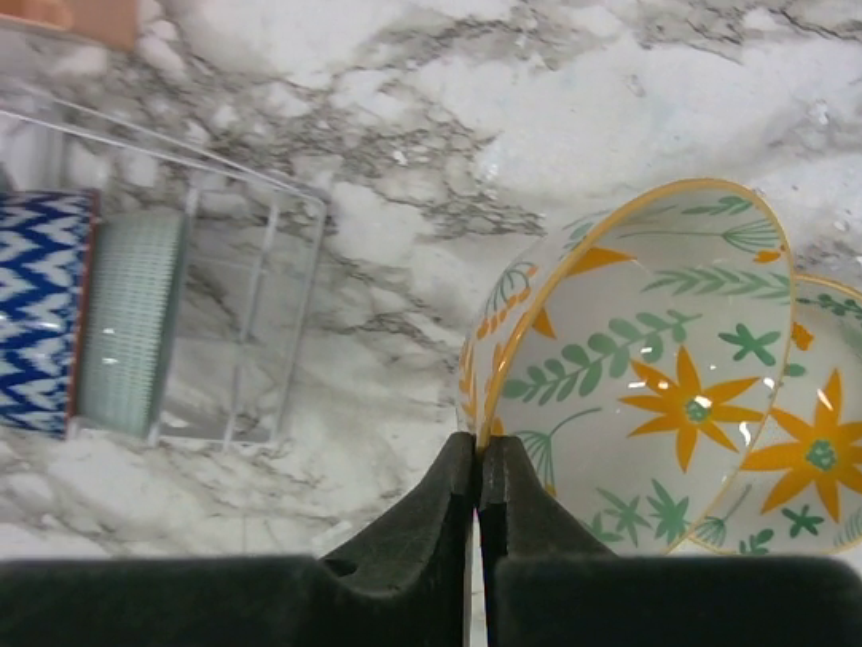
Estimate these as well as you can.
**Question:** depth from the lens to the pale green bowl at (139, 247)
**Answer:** 261 millimeters.

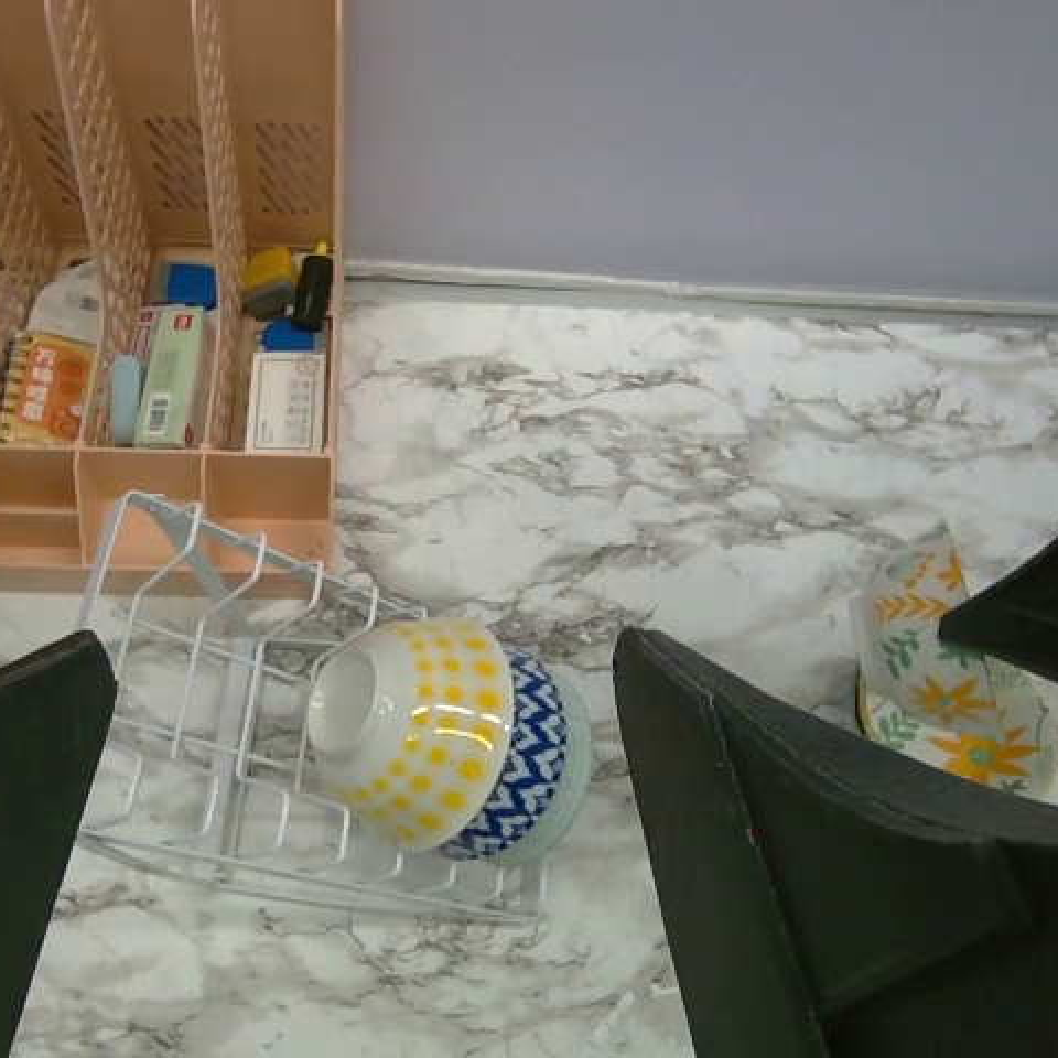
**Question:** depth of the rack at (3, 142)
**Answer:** 612 millimeters.

